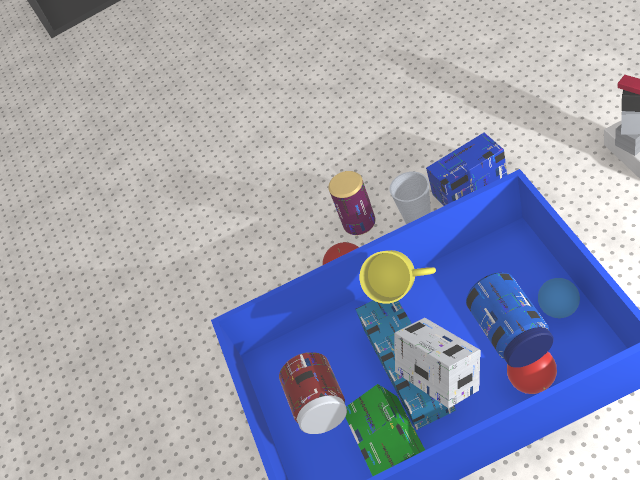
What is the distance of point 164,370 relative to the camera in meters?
1.512

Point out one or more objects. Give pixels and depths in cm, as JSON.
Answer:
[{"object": "box", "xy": [382, 429], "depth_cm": 123.4}, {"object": "jar", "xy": [313, 393], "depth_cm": 123.7}]

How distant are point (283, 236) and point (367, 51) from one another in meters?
0.559

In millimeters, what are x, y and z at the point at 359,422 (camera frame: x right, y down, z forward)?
(61, 283, 1261)

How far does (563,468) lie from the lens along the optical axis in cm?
120.7

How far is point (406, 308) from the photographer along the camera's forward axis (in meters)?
1.450

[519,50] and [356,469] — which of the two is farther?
[519,50]

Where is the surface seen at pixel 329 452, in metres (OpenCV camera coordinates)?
(0.015, 0.345, 1.319)

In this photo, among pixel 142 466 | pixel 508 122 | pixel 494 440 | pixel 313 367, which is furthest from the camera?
pixel 508 122

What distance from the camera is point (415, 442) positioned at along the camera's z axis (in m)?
1.235

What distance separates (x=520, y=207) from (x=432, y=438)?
0.462 metres

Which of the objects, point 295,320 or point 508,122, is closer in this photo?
point 295,320

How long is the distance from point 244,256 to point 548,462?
712 millimetres

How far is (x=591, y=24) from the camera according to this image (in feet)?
5.841

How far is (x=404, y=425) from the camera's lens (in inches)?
49.04

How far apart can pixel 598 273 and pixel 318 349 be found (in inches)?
19.44

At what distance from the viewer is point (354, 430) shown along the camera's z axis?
1.259 metres

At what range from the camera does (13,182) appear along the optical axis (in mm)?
1980
